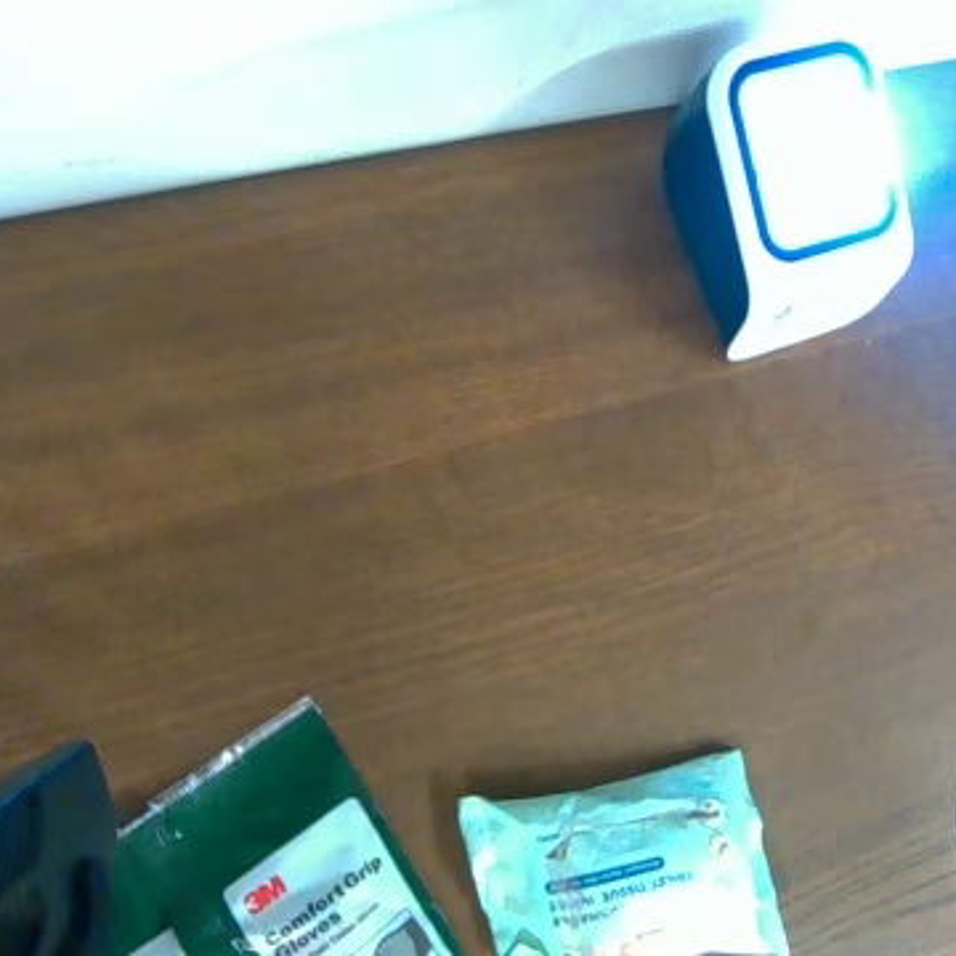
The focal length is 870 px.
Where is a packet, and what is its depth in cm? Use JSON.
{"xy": [620, 867], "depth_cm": 34.0}
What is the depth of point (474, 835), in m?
0.346
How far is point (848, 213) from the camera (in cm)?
37.9
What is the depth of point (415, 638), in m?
0.374
